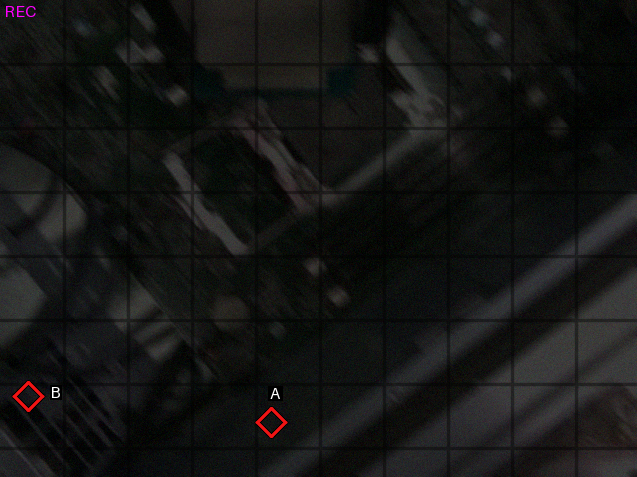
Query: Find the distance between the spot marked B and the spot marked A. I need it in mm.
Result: 123 mm
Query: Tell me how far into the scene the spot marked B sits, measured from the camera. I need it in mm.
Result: 269 mm
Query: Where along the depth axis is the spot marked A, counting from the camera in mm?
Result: 243 mm
